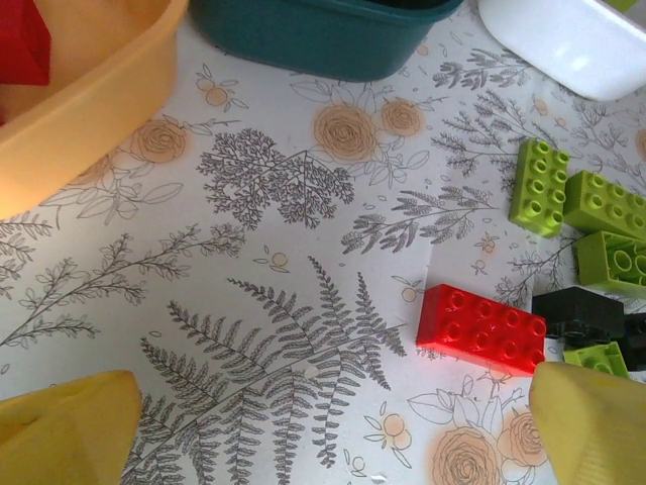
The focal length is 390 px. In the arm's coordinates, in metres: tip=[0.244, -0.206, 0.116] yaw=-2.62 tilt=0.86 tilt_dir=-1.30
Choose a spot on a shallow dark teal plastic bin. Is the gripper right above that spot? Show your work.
Shallow dark teal plastic bin: pixel (341, 39)
Spot straight below the gripper: (274, 392)
Error right in the picture ≈ 0.023 m
Error up in the picture ≈ 0.175 m
Picture right, in the arm's axes = (cos(yaw), sin(yaw)) = (cos(-2.62), sin(-2.62)) = (-0.867, -0.498)
Picture up, in the arm's axes = (-sin(yaw), cos(yaw)) = (0.498, -0.867)
Move = error right × picture right + error up × picture up = 0.023 × (-0.867, -0.498) + 0.175 × (0.498, -0.867) = (0.067, -0.163) m
Goal = tip + move = (0.244, -0.206) + (0.067, -0.163) = (0.311, -0.369) m
Distance to move = √(0.067² + (-0.163)²) = 0.176 m
Lined up (within 0.02 m)? 0.176 ≥ 0.02, so no
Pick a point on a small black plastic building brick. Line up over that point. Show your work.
Small black plastic building brick: pixel (581, 317)
Spot straight below the gripper: (274, 392)
Error right in the picture ≈ 0.154 m
Error up in the picture ≈ 0.034 m
Picture right, in the arm's axes = (cos(yaw), sin(yaw)) = (cos(-2.62), sin(-2.62)) = (-0.867, -0.498)
Picture up, in the arm's axes = (-sin(yaw), cos(yaw)) = (0.498, -0.867)
Move = error right × picture right + error up × picture up = 0.154 × (-0.867, -0.498) + 0.034 × (0.498, -0.867) = (-0.117, -0.106) m
Goal = tip + move = (0.244, -0.206) + (-0.117, -0.106) = (0.127, -0.312) m
Distance to move = √((-0.117)² + (-0.106)²) = 0.158 m
Lined up before moving (within 0.02 m)? 0.158 ≥ 0.02, so no
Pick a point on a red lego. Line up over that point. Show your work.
Red lego: pixel (465, 325)
Spot straight below the gripper: (274, 392)
Error right in the picture ≈ 0.092 m
Error up in the picture ≈ 0.029 m
Picture right, in the arm's axes = (cos(yaw), sin(yaw)) = (cos(-2.62), sin(-2.62)) = (-0.867, -0.498)
Picture up, in the arm's axes = (-sin(yaw), cos(yaw)) = (0.498, -0.867)
Move = error right × picture right + error up × picture up = 0.092 × (-0.867, -0.498) + 0.029 × (0.498, -0.867) = (-0.065, -0.071) m
Goal = tip + move = (0.244, -0.206) + (-0.065, -0.071) = (0.179, -0.277) m
Distance to move = √((-0.065)² + (-0.071)²) = 0.096 m
Lined up before moving (within 0.02 m)? 0.096 ≥ 0.02, so no
